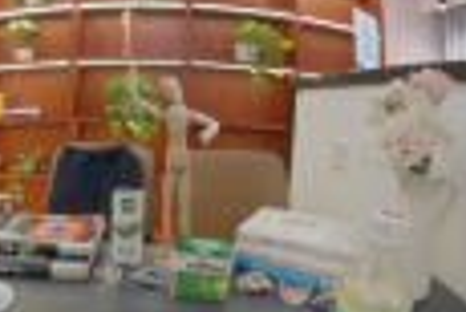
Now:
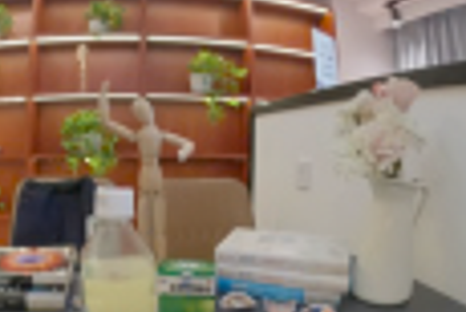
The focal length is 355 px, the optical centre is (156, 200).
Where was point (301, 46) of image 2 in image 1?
[347, 22]
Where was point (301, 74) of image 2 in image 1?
[346, 51]
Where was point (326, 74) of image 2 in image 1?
[366, 55]
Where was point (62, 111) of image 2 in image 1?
[107, 75]
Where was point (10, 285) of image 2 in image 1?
[36, 253]
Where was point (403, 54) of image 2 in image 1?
[448, 39]
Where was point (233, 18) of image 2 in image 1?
out of view
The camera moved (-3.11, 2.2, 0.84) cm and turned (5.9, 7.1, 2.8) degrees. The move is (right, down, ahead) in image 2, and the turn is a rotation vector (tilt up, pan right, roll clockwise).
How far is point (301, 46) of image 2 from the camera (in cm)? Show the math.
Same point in image 1: (347, 22)
Lens distortion: too large to triangulate
Depth ~ 258.5 cm
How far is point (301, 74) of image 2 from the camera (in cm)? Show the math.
Same point in image 1: (346, 51)
Lens distortion: too large to triangulate
Depth ~ 263.4 cm
